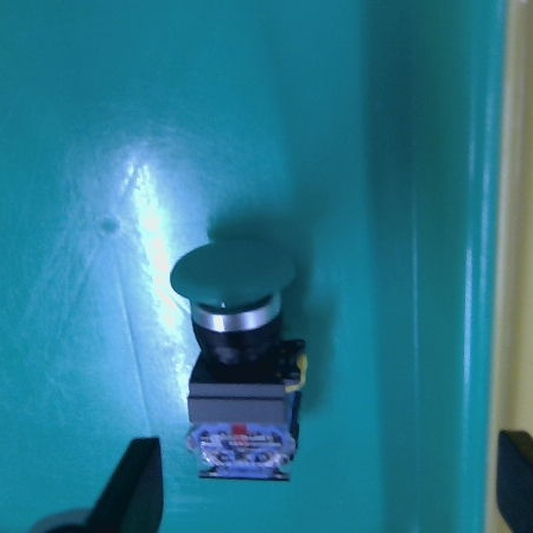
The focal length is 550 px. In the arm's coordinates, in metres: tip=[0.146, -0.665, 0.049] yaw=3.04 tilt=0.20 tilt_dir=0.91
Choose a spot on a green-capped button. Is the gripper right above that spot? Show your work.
Green-capped button: pixel (230, 274)
Where the gripper would land: (330, 367)
Gap right in the image ≈ -0.030 m
Gap up in the image ≈ 0.045 m
Image right, in the arm's axes = (cos(yaw), sin(yaw)) = (cos(3.04), sin(3.04)) = (-0.995, 0.101)
Image up, in the arm's axes = (-sin(yaw), cos(yaw)) = (-0.101, -0.995)
Move = gap right * image right + gap up * image up = -0.030 * (-0.995, 0.101) + 0.045 * (-0.101, -0.995) = (0.025, -0.048) m
New position = tip + move = (0.146, -0.665) + (0.025, -0.048) = (0.171, -0.713) m
Length of the move = sqrt(0.025^2 + (-0.048)^2) = 0.054 m
Lined up (within 0.02 m)? 0.054 >= 0.02, so no
